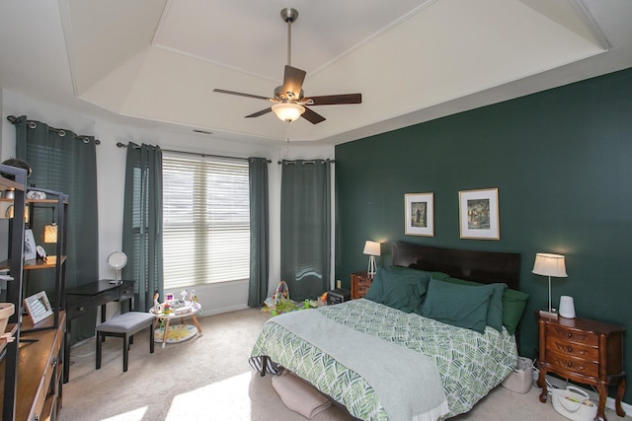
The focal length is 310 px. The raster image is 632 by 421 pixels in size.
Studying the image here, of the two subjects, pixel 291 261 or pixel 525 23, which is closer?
pixel 525 23

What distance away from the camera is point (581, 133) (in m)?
2.82

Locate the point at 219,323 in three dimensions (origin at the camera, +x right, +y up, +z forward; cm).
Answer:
(-138, -163, 448)

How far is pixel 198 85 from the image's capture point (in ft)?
12.7

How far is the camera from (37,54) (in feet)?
7.89

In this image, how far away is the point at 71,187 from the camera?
3586 mm

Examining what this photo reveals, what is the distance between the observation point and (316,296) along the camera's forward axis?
5332mm

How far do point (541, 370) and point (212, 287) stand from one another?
4197 millimetres

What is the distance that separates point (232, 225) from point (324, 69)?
277cm

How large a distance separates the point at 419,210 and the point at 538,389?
2.18 meters

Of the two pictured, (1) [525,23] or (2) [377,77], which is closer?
(1) [525,23]

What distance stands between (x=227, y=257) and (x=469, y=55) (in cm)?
421

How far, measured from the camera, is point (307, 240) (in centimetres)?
536

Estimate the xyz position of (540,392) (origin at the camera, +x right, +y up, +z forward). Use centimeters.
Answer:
(201, -163, 279)

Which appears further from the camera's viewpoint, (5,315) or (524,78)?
(524,78)

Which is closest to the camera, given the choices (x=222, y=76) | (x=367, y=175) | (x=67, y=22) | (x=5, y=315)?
(x=5, y=315)

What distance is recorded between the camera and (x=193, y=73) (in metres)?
3.73

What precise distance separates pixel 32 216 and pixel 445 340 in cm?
398

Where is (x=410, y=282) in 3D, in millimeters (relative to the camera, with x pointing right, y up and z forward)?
(1064, -813, 3521)

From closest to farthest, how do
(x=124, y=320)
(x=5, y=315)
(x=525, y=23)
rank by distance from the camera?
(x=5, y=315) → (x=525, y=23) → (x=124, y=320)

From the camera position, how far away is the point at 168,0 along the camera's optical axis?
106 inches

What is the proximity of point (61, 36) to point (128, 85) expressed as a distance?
1412 millimetres

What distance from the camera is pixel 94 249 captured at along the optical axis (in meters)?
3.80
